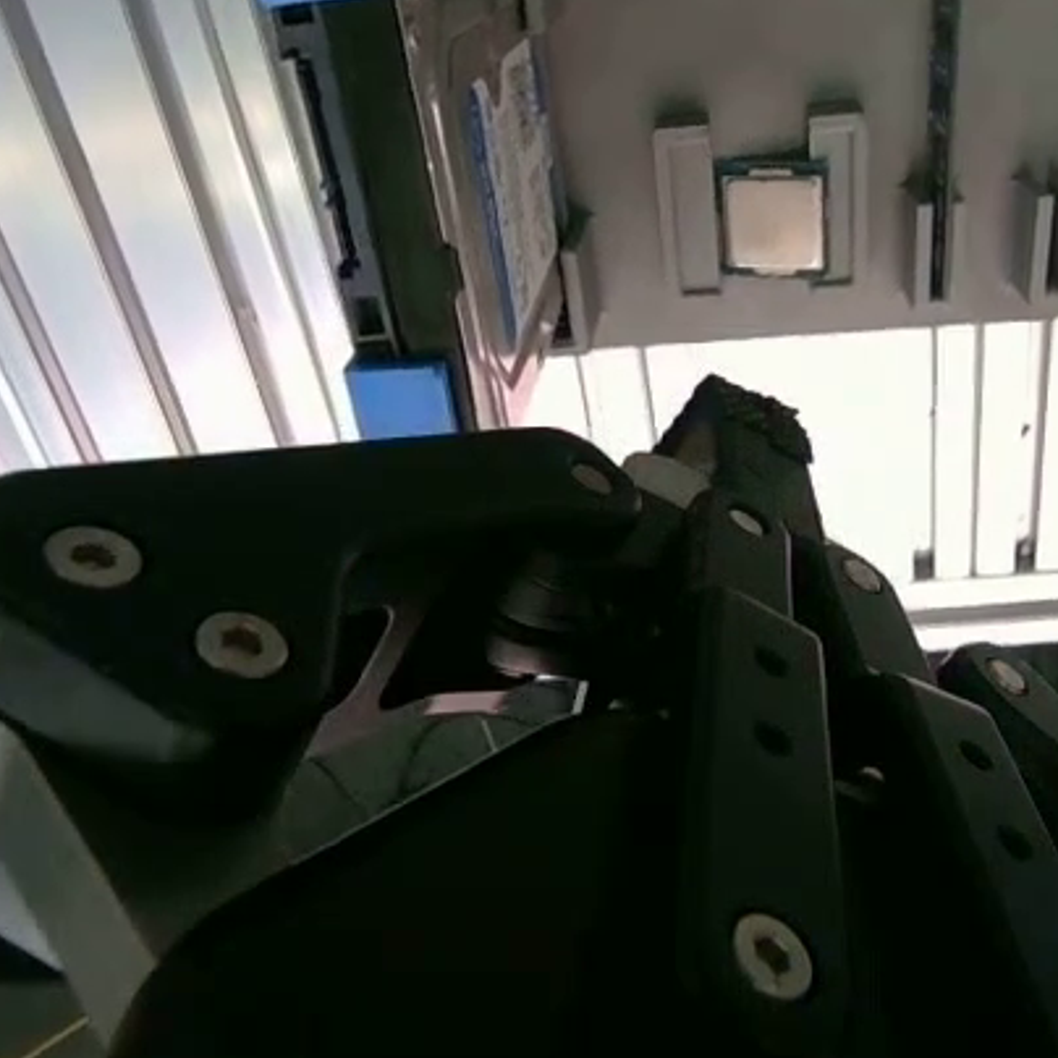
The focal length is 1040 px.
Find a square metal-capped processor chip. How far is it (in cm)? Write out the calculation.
Location: (771, 202)
Endpoints: (772, 163), (772, 276)
Size in pixels = 276 − 163 = 113 px
True size ≈ 3.5 cm
Distance = focal length × true size / size in pixels = 1040 × 3.5 / 113 = 32.2 cm
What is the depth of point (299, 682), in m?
0.07
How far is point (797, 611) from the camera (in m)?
0.13
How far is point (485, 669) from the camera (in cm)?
11.0
